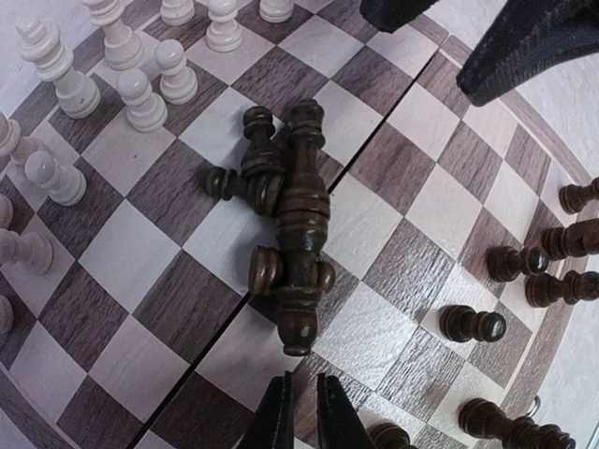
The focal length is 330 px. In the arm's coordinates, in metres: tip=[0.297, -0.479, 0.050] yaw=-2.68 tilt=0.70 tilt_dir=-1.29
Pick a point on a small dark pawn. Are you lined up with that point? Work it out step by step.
Small dark pawn: at (506, 262)
Going straight down, the gripper lands at: (298, 379)
Offset right in the image: about 0.086 m
Offset up in the image: about 0.038 m
Image right, in the arm's axes = (cos(yaw), sin(yaw)) = (cos(-2.68), sin(-2.68)) = (-0.895, -0.445)
Image up, in the arm's axes = (-sin(yaw), cos(yaw)) = (0.445, -0.895)
Move = offset right * image right + offset up * image up = 0.086 * (-0.895, -0.445) + 0.038 * (0.445, -0.895) = (-0.060, -0.072) m
Target = tip + move = (0.297, -0.479) + (-0.060, -0.072) = (0.237, -0.551) m
Distance to move = sqrt((-0.060)^2 + (-0.072)^2) = 0.094 m
Lined up (within 0.02 m)? 0.094 >= 0.02, so no
